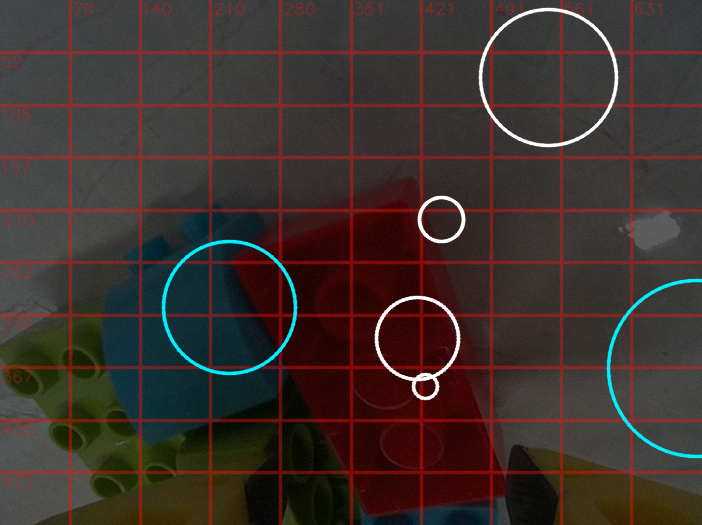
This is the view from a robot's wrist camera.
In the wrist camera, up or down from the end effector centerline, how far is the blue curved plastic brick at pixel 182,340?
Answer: 2.8 cm up
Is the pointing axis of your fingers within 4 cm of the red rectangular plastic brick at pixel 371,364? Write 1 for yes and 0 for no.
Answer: 1
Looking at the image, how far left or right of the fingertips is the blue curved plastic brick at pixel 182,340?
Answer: 3.7 cm left
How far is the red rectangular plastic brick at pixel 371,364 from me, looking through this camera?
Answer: 8.7 cm
